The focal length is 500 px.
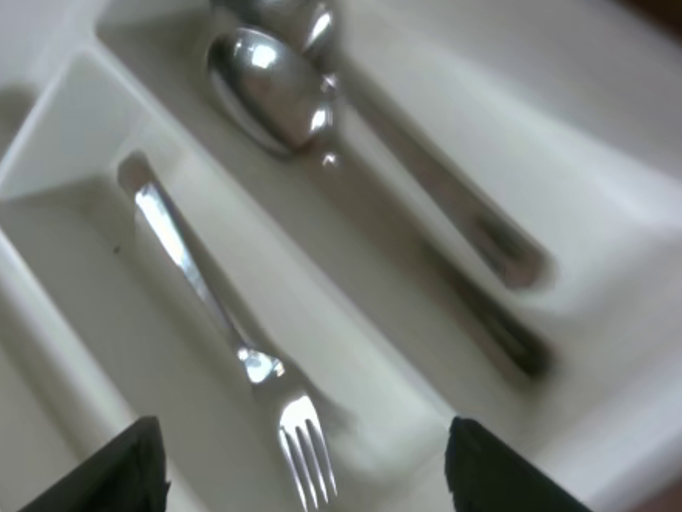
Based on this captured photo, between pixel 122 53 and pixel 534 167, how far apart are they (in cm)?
18.4

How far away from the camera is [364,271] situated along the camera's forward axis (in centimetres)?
21.8

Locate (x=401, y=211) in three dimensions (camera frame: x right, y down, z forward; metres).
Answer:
(0.025, -0.019, 0.219)

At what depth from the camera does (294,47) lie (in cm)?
22.9

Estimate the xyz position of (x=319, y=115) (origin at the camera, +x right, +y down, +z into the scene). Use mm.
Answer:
(-10, -64, 229)

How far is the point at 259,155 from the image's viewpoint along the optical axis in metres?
0.230

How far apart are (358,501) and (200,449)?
77mm

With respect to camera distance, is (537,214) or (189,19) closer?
(537,214)

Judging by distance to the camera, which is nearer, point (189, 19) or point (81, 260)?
point (189, 19)

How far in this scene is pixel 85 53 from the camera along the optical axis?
0.712ft

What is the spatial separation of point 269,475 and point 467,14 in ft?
0.703

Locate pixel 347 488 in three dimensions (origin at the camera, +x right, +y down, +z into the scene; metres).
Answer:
(0.002, 0.105, 0.227)

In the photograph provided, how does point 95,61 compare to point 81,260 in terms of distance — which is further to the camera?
point 81,260

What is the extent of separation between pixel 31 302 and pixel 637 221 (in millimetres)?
313

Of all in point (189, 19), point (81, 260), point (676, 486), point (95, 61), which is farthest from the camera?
point (81, 260)

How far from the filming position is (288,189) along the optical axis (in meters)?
0.227

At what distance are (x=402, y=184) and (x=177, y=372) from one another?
146mm

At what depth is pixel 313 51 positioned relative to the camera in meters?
0.228

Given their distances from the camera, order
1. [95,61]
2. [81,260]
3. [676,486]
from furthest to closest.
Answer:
[81,260], [95,61], [676,486]

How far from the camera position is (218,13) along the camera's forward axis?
23.3 centimetres

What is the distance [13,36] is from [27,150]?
0.267 feet

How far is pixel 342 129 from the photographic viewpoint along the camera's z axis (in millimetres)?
228

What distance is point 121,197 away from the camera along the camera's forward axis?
26.8cm
